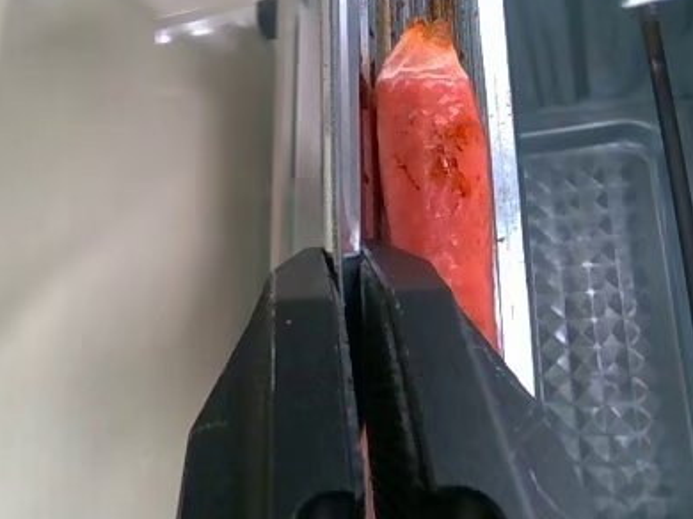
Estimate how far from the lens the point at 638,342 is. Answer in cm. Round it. 33 centimetres, roughly.
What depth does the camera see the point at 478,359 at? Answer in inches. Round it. I'd estimate 3 inches.
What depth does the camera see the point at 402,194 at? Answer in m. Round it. It's about 0.11 metres away.
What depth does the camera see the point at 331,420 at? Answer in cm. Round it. 6 centimetres from the camera.
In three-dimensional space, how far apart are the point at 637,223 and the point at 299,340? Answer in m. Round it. 0.30 metres or so.
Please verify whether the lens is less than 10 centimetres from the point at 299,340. yep
